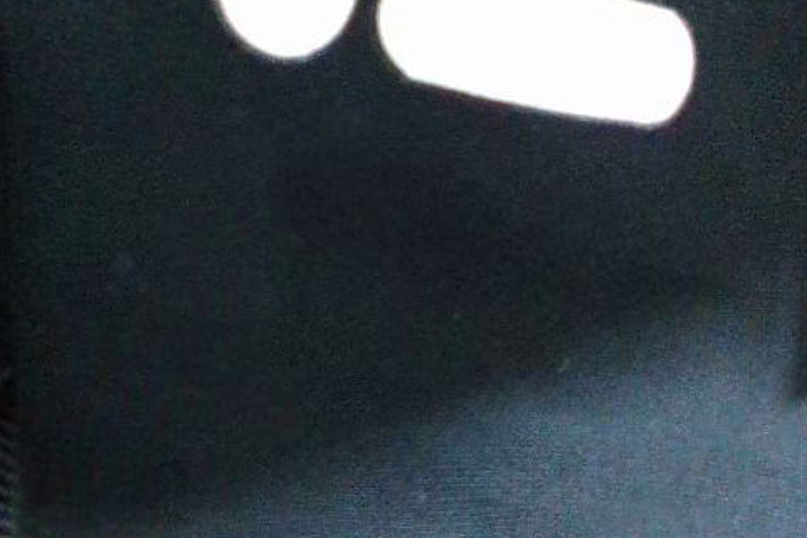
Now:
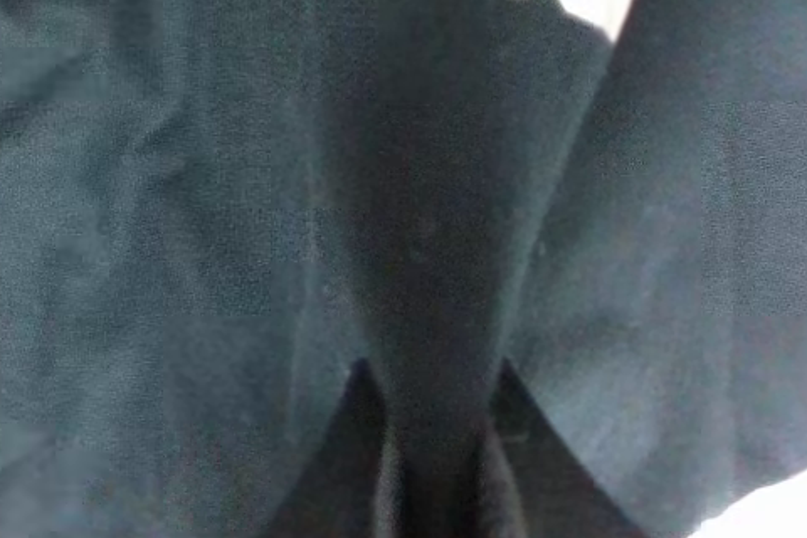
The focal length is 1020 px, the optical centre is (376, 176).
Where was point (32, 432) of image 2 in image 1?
out of view
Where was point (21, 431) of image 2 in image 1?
out of view
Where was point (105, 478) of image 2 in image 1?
out of view
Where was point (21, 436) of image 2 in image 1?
out of view
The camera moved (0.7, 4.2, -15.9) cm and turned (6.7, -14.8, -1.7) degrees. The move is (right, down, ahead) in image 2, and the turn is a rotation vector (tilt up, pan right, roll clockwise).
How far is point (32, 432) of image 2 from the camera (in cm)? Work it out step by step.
In image 1: out of view, so can't triangulate
Estimated depth ≈ 30.0 cm
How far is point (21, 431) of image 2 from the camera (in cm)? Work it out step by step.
In image 1: out of view, so can't triangulate
Estimated depth ≈ 30.0 cm
